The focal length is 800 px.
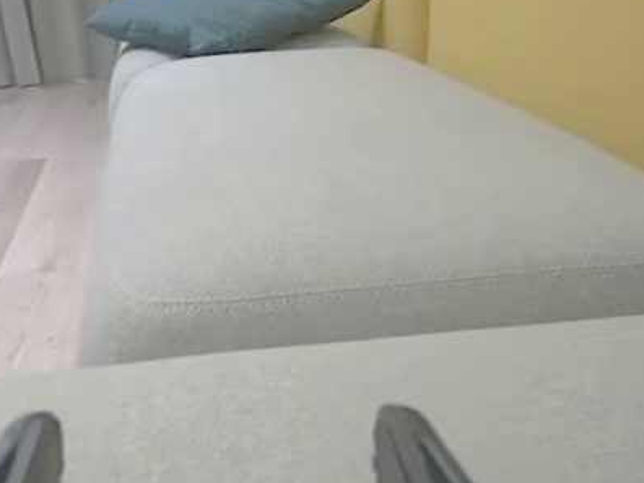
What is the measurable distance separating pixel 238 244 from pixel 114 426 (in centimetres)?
30.0

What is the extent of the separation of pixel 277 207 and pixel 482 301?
7.50 inches

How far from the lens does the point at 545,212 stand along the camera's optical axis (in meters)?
0.698

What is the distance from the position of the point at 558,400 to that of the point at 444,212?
33.4 cm

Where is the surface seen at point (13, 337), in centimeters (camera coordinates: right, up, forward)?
(-50.6, -15.4, 124.9)

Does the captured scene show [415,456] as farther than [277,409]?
No

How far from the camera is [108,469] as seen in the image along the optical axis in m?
0.324

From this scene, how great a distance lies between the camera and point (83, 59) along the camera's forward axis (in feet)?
11.845

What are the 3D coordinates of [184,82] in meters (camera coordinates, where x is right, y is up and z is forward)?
(-0.219, 0.249, 1.284)

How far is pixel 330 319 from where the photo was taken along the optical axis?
0.601m

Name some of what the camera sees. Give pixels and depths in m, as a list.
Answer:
- teal pillow [230,7]: 1.664 m

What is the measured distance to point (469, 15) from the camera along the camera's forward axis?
142.0cm

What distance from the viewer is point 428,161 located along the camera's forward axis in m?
0.799

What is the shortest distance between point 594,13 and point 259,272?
617mm

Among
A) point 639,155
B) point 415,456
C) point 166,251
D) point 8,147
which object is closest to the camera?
point 415,456

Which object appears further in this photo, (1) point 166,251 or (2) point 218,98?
(2) point 218,98

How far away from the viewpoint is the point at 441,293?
2.034ft

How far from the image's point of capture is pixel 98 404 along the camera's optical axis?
0.383 meters
